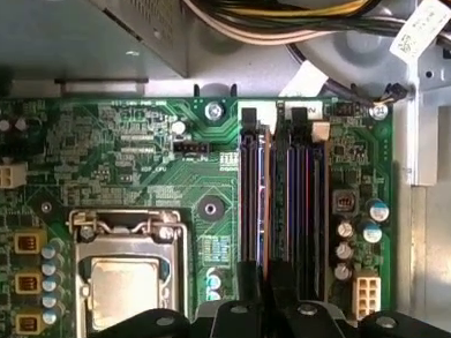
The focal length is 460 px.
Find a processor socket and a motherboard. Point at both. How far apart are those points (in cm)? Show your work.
Processor socket: pixel (130, 249), depth ≈ 20.1 cm
Motherboard: pixel (31, 223), depth ≈ 20.6 cm
Difference across the image ≈ 4.8 cm
Depth difference = 20.6 - 20.1 = 0.5 cm
Distance = √(difference across the image² + depth difference²) = √(4.8² + 0.5²) = 4.8 cm
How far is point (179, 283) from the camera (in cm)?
20.2
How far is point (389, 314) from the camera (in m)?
0.113
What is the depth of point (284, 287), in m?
0.141
